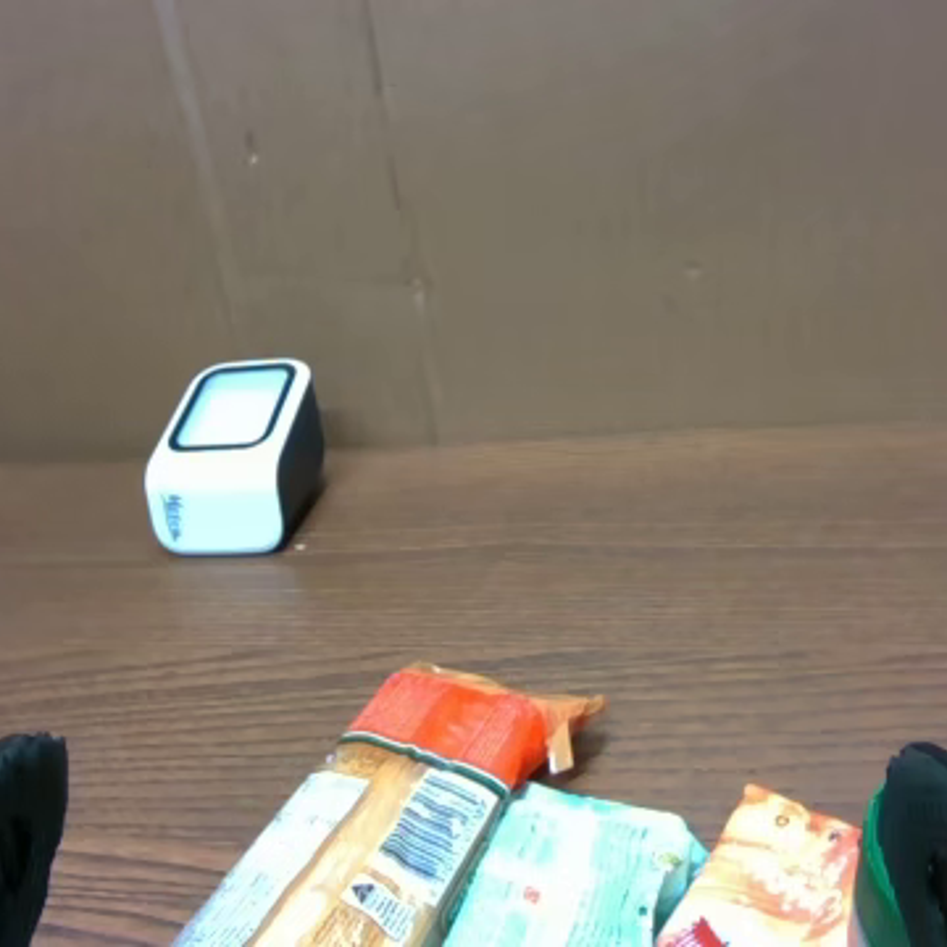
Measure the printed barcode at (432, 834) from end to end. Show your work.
Real size ≈ 3.6 cm
Opposite edges: (410, 872), (466, 779)
Apparent size = sqrt((466 - 410)^2 + (872 - 779)^2) = 109 px
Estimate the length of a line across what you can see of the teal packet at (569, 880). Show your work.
Real size ≈ 6.3 cm
Opposite edges: (481, 862), (674, 903)
Apparent size = sqrt((674 - 481)^2 + (903 - 862)^2) = 197 px
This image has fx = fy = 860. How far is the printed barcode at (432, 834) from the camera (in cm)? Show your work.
Distance = focal length * real size / apparent size = 860 * 3.6 / 109 = 28.4 cm
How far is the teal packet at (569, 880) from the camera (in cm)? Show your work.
Distance = focal length * real size / apparent size = 860 * 6.3 / 197 = 27.5 cm
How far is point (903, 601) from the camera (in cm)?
41.0
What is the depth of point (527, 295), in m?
0.60
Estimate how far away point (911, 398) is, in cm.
57.4
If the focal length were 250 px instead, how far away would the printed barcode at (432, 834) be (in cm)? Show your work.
Distance = focal length * real size / apparent size = 250 * 3.6 / 109 = 8.3 cm
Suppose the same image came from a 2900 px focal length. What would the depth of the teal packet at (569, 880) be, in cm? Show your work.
Distance = focal length * real size / apparent size = 2900 * 6.3 / 197 = 92.7 cm
